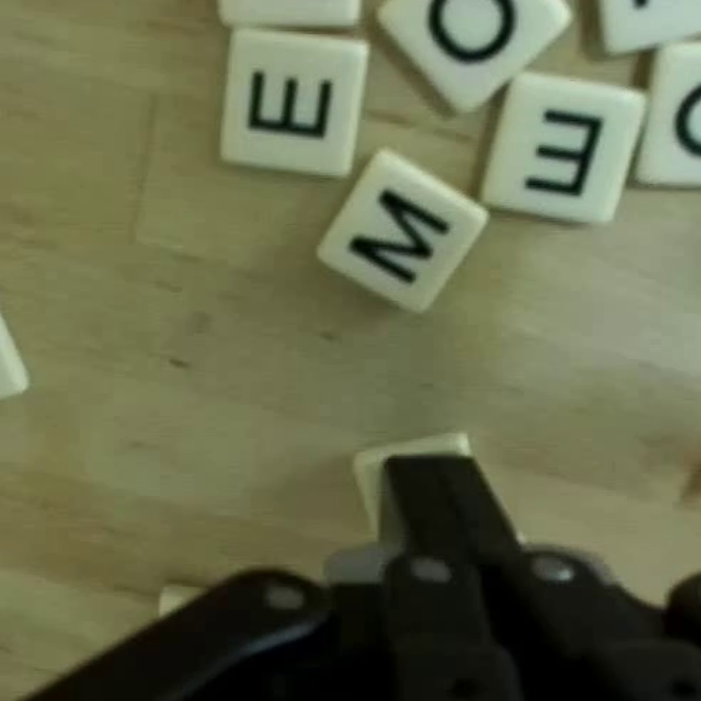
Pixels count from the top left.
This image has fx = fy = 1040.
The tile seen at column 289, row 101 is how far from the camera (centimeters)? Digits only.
14.6

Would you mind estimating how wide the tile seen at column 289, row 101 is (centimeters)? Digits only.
1.9

